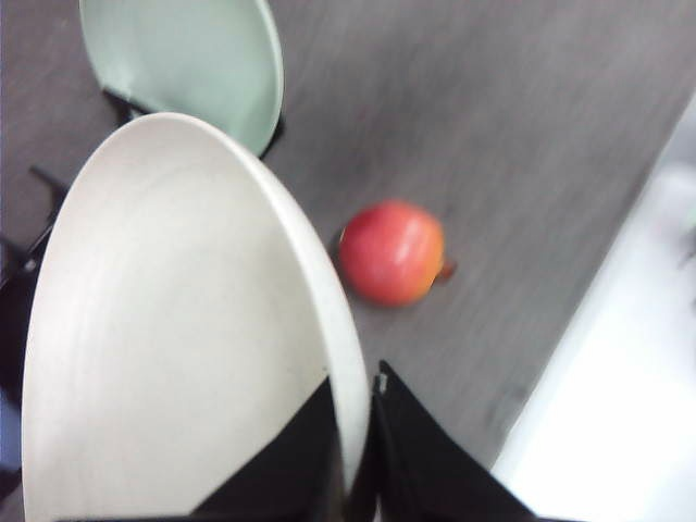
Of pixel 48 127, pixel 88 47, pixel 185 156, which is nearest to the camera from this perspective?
pixel 185 156

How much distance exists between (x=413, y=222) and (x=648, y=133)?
0.257 meters

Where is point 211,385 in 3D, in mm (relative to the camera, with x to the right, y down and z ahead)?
(-52, 43, 171)

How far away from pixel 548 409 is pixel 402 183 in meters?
0.223

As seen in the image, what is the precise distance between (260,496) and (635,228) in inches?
16.92

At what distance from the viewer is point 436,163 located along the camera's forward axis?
1.493ft

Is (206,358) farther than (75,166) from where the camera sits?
No

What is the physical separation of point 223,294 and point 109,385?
0.087m

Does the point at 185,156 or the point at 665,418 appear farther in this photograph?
the point at 665,418

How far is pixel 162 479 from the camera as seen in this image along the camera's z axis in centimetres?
18.6

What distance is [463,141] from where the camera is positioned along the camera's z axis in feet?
1.514

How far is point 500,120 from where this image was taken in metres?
0.468

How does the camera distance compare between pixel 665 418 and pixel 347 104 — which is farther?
pixel 347 104

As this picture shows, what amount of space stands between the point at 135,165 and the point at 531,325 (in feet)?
1.039

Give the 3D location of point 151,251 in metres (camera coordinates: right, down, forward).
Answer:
(-0.082, -0.003, 0.195)

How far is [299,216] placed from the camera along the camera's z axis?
0.386 ft

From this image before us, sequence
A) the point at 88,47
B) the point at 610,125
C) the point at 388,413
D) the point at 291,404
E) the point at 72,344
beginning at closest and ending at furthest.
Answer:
the point at 388,413
the point at 291,404
the point at 72,344
the point at 88,47
the point at 610,125

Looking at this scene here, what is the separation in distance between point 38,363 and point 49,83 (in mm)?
411

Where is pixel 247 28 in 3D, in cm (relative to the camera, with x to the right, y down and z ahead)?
(-8.5, -17.2, 36.9)

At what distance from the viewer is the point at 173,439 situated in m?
0.185

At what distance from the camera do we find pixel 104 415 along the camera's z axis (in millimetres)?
211

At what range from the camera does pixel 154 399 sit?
19.3cm

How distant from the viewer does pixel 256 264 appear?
0.513 ft
